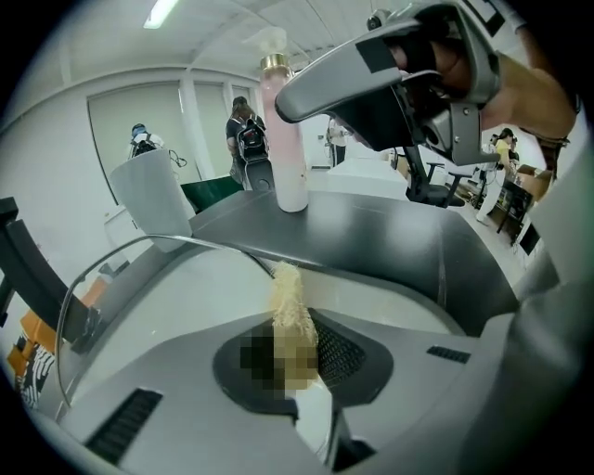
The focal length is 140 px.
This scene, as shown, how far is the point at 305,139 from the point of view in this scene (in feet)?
13.081

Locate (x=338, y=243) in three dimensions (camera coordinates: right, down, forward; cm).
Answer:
(4.1, 0.5, 13.6)

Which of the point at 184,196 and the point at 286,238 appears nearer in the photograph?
the point at 286,238

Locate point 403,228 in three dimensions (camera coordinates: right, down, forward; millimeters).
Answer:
(126, -12, 143)

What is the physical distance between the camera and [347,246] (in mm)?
131

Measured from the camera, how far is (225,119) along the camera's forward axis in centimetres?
226.2

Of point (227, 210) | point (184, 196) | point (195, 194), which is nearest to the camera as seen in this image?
point (227, 210)

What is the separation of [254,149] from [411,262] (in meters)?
1.559

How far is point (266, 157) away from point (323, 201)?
141.4 centimetres

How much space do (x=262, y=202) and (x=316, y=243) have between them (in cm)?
15.2

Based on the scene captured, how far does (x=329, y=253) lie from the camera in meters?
0.126

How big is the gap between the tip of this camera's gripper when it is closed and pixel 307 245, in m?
0.055

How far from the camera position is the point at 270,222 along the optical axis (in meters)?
0.184

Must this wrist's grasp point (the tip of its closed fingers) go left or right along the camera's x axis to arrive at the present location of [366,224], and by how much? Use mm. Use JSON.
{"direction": "right", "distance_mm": 75}

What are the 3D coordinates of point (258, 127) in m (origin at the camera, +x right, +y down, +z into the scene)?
(-0.373, -1.091, 1.136)

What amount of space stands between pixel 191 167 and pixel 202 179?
1.063ft

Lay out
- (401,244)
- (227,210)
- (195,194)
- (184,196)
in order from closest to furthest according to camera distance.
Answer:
(401,244) → (227,210) → (184,196) → (195,194)

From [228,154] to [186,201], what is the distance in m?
1.756

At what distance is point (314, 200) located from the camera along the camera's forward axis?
0.741 feet

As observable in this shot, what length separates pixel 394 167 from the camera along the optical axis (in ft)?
4.897

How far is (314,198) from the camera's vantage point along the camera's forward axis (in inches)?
9.12

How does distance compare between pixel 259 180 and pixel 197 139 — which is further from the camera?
pixel 197 139

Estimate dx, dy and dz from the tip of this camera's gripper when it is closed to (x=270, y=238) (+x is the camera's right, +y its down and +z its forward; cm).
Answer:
(-3.7, -5.3, 4.4)

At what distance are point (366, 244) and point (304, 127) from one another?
503.3 centimetres

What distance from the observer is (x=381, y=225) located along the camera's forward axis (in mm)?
151

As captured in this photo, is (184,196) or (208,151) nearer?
(184,196)
